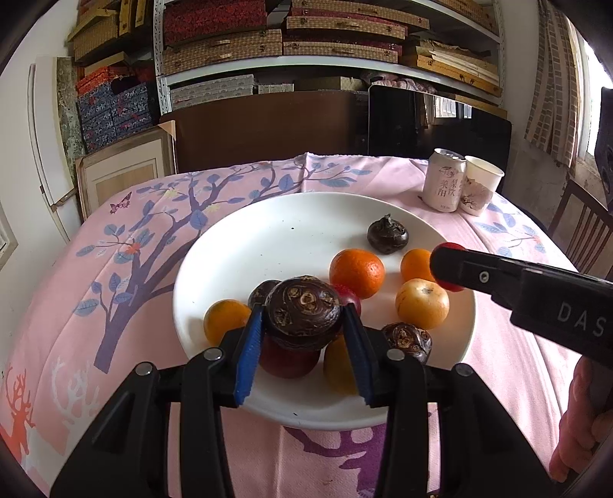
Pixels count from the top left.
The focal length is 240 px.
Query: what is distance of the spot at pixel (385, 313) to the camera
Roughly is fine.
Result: Estimated at 0.18 metres.
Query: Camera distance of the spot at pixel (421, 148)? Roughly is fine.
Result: The depth is 0.94 metres.
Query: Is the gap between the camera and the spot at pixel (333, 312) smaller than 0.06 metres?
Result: No
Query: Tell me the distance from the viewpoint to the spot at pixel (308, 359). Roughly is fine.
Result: Roughly 0.13 metres from the viewpoint.
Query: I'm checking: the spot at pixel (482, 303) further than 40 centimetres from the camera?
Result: No
